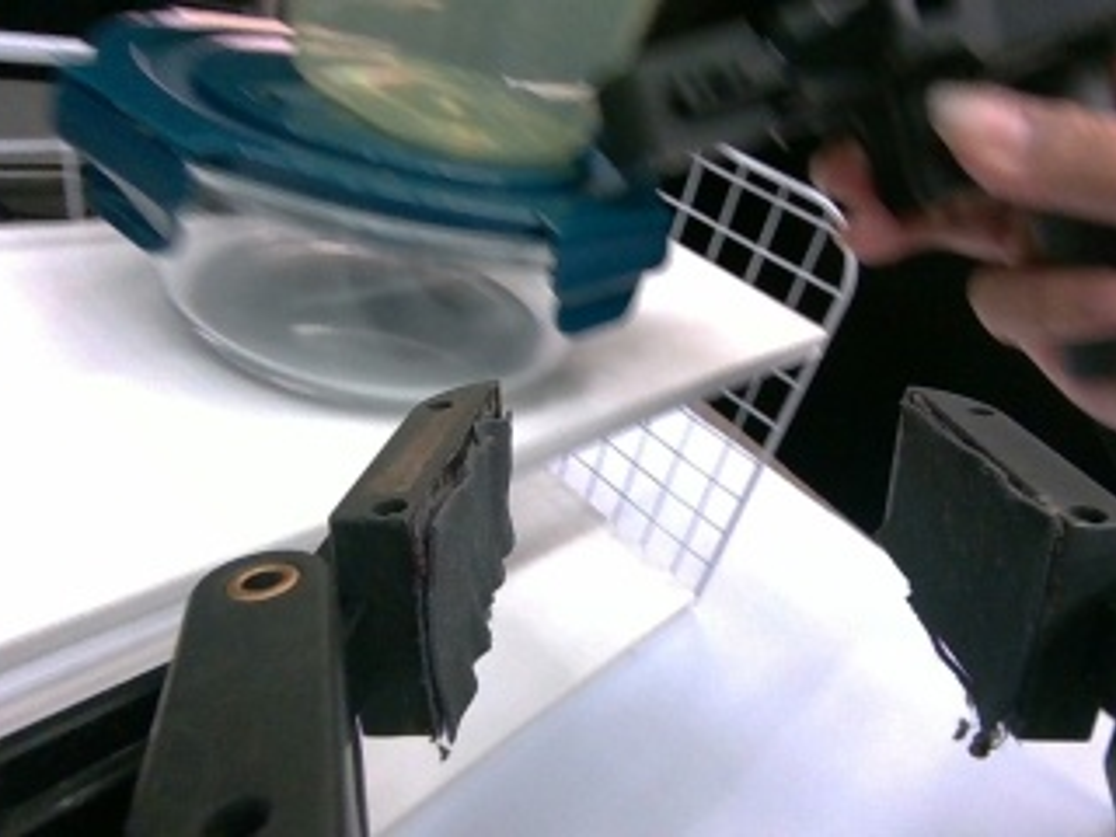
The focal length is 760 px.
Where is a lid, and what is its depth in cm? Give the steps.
Pixel: (186, 99)
Endpoints: (57, 110), (667, 228)
Size in pixels = sqrt((667 - 57)^2 + (228 - 110)^2) = 621 px
True size ≈ 13.9 cm
Distance = focal length * true size / size in pixels = 760 * 13.9 / 621 = 17.0 cm
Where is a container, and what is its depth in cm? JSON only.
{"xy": [469, 74], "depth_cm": 17.4}
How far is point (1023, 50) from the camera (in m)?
0.164
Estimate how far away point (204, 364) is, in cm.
20.2
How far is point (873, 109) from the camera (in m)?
0.193
